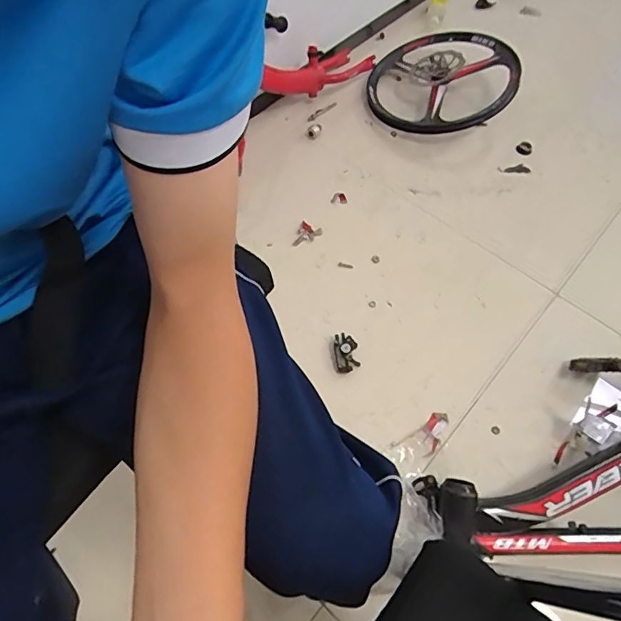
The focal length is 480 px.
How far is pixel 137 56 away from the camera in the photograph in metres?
0.212

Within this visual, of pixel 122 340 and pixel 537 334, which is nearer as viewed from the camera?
pixel 122 340

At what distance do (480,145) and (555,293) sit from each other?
18.45 inches

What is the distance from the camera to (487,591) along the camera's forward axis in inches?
17.30

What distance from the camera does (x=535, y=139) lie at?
1.270 metres

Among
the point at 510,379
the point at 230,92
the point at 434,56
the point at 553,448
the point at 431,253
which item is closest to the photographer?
the point at 230,92

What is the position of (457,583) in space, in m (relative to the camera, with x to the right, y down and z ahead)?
(0.139, 0.258, 0.453)

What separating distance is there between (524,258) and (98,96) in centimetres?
113.0

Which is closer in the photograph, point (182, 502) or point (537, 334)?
point (182, 502)

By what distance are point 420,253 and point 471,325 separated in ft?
0.731

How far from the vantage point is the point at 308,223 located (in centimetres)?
115.7

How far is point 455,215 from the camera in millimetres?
1225

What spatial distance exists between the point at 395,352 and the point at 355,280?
187mm

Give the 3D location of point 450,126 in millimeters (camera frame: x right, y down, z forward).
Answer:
(390, -514, 1340)

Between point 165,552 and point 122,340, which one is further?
point 122,340

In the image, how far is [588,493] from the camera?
0.787 m

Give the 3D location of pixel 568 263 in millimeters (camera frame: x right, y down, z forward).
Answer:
(609, -110, 1130)

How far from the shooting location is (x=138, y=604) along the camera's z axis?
0.834 feet

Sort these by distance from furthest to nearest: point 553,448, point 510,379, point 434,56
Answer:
point 434,56, point 510,379, point 553,448

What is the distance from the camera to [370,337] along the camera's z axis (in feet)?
3.361

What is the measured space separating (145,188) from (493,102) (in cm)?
126.3

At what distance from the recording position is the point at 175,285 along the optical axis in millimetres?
304

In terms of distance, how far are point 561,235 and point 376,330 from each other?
0.537 metres
